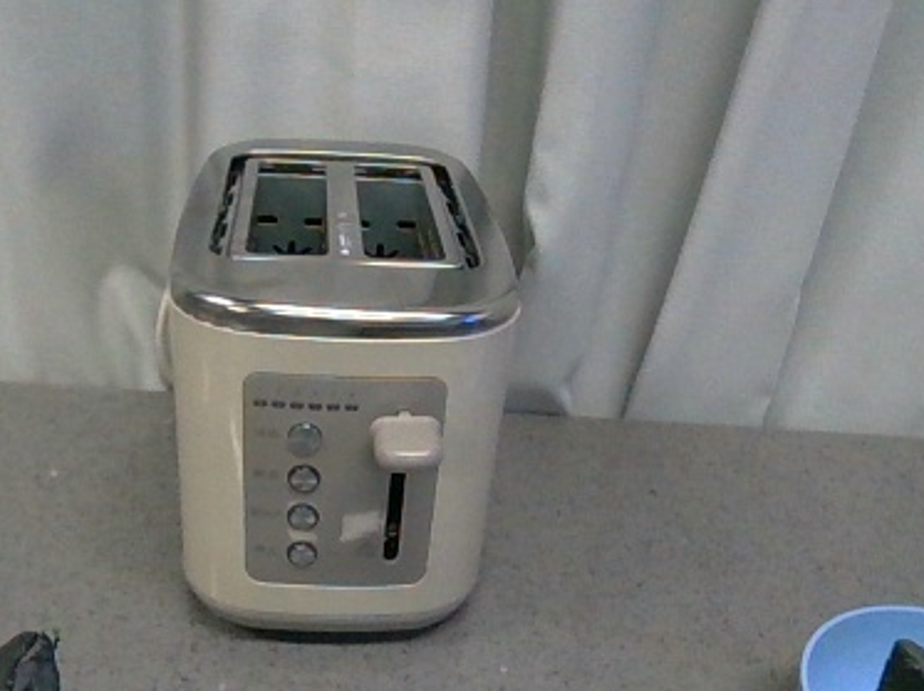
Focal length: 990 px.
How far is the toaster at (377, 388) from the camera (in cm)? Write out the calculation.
Real size ≈ 14.1 cm
Edge pixels: (174, 379), (503, 394)
Size in pixels = sqrt((503 - 174)^2 + (394 - 379)^2) = 329 px
Depth = focal length * real size / size in pixels = 990 * 14.1 / 329 = 42.4 cm
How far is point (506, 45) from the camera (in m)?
0.583
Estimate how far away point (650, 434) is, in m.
0.702
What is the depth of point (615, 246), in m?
0.638
